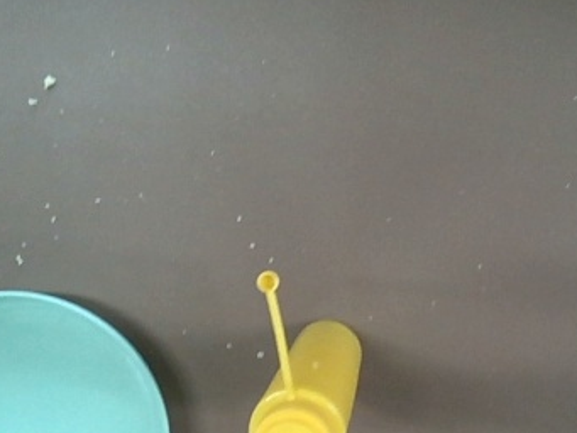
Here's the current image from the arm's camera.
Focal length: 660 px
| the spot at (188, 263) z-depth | 18 in |
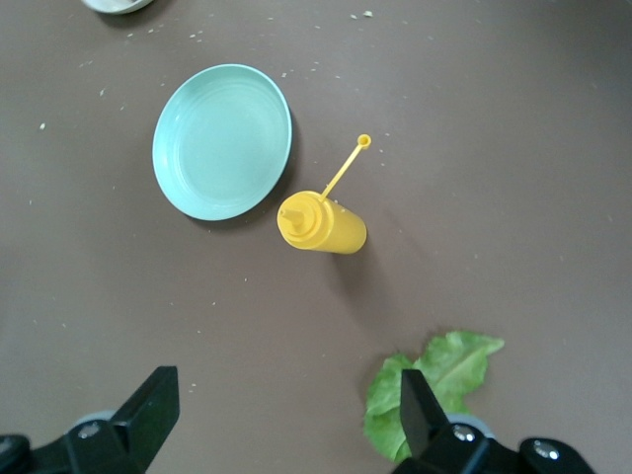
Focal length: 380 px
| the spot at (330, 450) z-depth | 17 in |
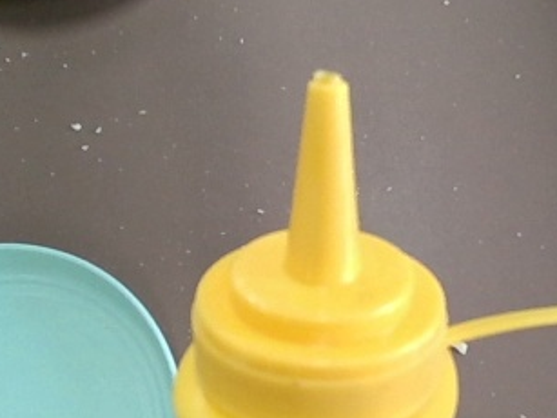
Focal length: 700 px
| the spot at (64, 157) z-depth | 16 in |
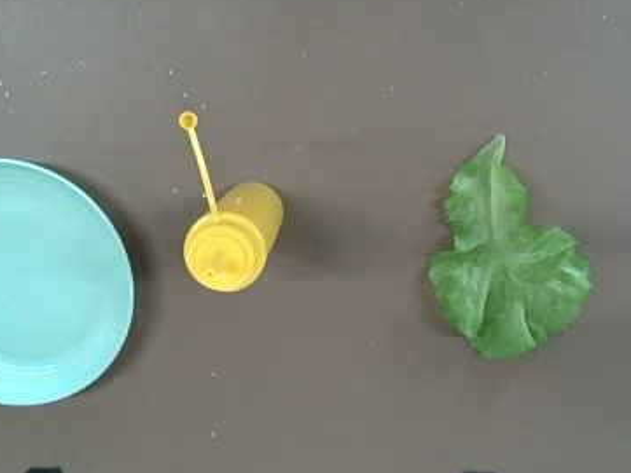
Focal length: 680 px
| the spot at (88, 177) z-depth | 21 in |
